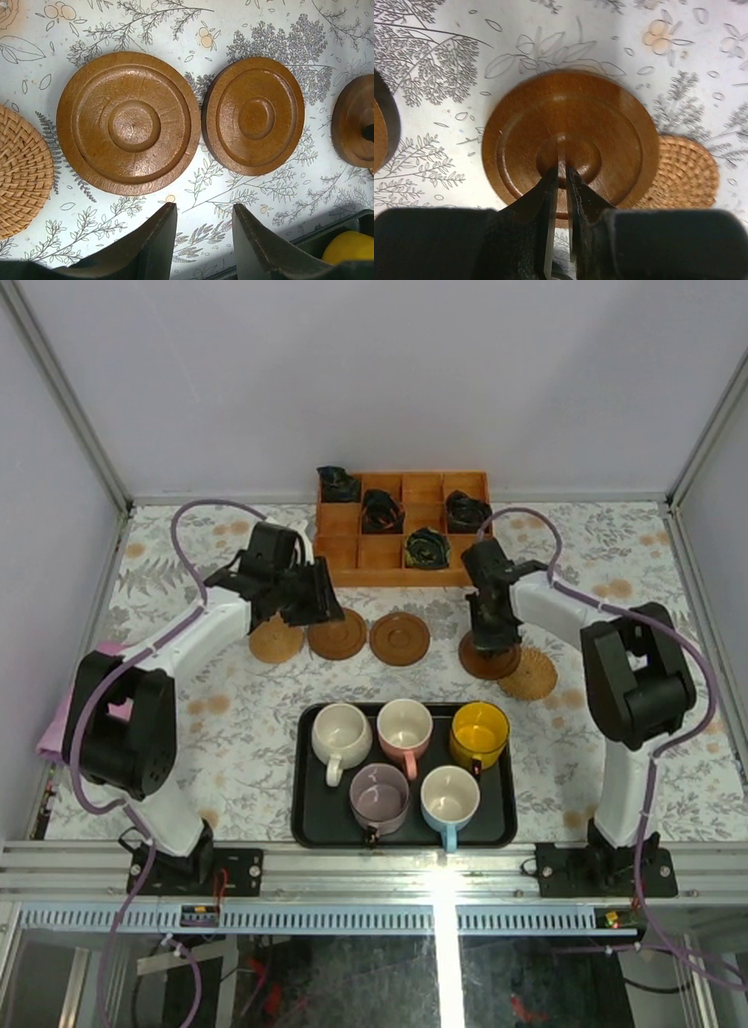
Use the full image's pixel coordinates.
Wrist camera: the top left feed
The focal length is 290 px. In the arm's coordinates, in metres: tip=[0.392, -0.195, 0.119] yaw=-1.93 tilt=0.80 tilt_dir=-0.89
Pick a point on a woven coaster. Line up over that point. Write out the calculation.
Woven coaster: pixel (6, 171)
Where the gripper would land: (149, 172)
Error right in the picture ≈ -0.097 m
Error up in the picture ≈ 0.008 m
Picture right, in the arm's axes = (cos(yaw), sin(yaw)) = (cos(-1.93), sin(-1.93)) = (-0.352, -0.936)
Picture up, in the arm's axes = (-sin(yaw), cos(yaw)) = (0.936, -0.352)
Move = error right × picture right + error up × picture up = -0.097 × (-0.352, -0.936) + 0.008 × (0.936, -0.352) = (0.042, 0.088) m
Target = tip + move = (0.392, -0.195) + (0.042, 0.088) = (0.434, -0.107) m
Distance to move = √(0.042² + 0.088²) = 0.098 m
Already lined up (within 0.02 m)? 0.098 ≥ 0.02, so no
